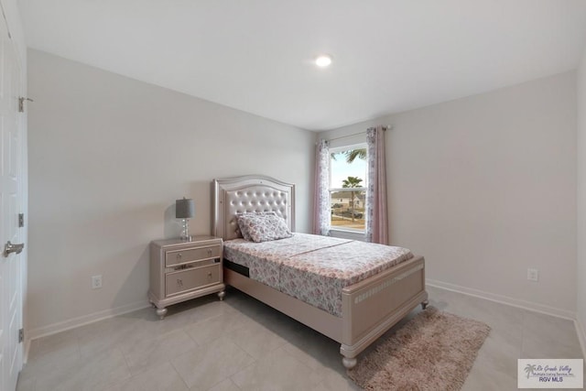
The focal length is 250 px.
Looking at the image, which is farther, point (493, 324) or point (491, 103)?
point (491, 103)

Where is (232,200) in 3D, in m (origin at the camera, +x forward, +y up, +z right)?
(3.44, -0.06, -0.84)

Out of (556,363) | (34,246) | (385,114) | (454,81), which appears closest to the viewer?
(556,363)

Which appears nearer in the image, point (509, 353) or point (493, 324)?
point (509, 353)

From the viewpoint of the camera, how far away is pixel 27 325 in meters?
2.08

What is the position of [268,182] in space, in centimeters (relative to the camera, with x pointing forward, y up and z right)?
(394, 20, -38)

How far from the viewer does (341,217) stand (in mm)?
4617

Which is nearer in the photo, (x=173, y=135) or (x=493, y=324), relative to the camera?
(x=493, y=324)

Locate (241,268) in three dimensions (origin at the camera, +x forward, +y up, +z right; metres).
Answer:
(2.79, -0.82, -0.58)

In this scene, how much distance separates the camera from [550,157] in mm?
2578

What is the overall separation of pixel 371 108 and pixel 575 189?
2308 millimetres

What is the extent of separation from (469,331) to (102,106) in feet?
13.3

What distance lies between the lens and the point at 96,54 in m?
2.25

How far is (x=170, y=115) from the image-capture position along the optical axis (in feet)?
9.66

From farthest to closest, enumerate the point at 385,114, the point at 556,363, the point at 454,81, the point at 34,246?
the point at 385,114 → the point at 454,81 → the point at 34,246 → the point at 556,363

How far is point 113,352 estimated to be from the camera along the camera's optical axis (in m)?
1.94

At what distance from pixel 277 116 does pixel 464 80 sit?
2.44 m

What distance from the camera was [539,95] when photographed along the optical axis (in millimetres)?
2633

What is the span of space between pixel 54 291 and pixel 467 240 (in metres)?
4.39

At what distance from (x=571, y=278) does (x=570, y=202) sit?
2.47 ft

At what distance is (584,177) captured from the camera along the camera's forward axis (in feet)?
6.89

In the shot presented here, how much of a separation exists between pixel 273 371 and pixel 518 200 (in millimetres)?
3043

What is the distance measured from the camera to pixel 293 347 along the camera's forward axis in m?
2.02
